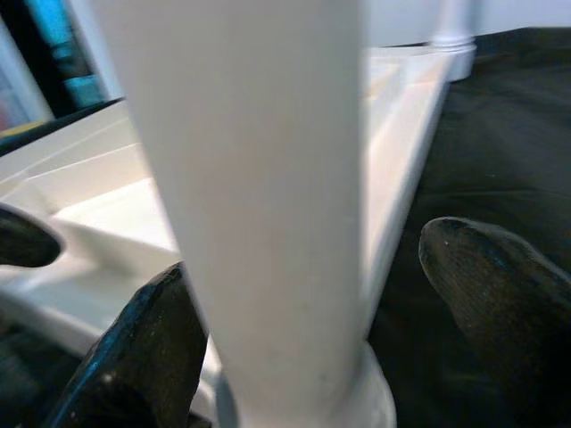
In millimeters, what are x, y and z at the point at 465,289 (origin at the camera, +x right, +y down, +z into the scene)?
(38, 17, 76)

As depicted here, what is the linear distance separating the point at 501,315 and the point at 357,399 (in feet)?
0.117

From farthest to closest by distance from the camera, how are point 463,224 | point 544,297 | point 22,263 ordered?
point 22,263, point 463,224, point 544,297

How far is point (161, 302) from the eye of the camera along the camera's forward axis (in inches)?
2.69

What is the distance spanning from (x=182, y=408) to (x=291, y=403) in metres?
0.021

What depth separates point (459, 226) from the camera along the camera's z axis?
86 mm

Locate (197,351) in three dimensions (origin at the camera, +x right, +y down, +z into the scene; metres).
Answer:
(-0.017, 0.027, 0.069)

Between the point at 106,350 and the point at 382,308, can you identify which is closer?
the point at 106,350

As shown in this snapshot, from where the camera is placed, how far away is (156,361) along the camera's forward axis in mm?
64

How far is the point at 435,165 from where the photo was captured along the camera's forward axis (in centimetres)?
30.5

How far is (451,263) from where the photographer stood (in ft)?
0.267

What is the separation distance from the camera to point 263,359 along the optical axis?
70mm

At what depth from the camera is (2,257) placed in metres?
0.132

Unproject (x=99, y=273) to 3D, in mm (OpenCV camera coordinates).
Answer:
(-96, 33, 186)

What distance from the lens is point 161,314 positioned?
6.9 cm

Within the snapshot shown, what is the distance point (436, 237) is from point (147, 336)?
0.227ft

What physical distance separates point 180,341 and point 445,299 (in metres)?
0.062

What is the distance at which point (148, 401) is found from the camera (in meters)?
0.058

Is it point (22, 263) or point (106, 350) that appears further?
point (22, 263)

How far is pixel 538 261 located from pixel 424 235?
1.33 inches

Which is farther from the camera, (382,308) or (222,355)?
(382,308)

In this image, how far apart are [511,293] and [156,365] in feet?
0.212

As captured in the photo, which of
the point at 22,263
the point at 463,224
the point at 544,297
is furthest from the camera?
the point at 22,263
